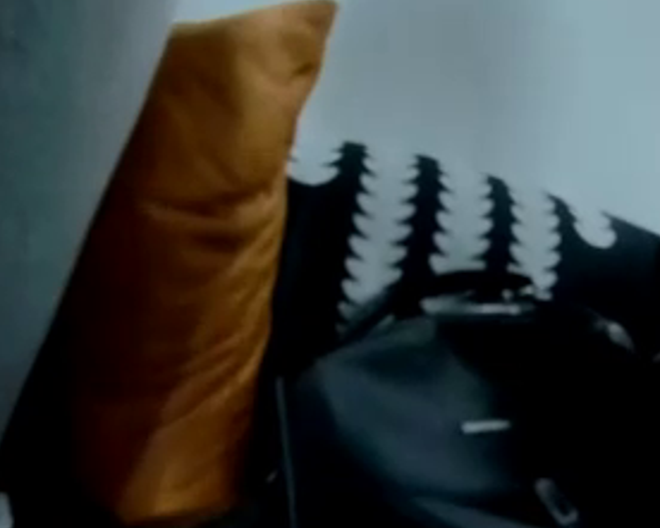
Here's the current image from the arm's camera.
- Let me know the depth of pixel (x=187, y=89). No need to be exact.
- 16cm
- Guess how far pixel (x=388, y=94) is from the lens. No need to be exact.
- 32cm
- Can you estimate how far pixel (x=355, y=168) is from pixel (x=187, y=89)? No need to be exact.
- 16cm
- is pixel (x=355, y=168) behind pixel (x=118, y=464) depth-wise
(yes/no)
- Yes
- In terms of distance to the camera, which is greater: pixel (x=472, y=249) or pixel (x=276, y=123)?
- Pixel (x=472, y=249)
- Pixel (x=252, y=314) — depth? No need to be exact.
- 20cm
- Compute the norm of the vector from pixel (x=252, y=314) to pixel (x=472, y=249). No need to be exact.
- 18cm
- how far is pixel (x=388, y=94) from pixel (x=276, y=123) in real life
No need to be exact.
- 18cm
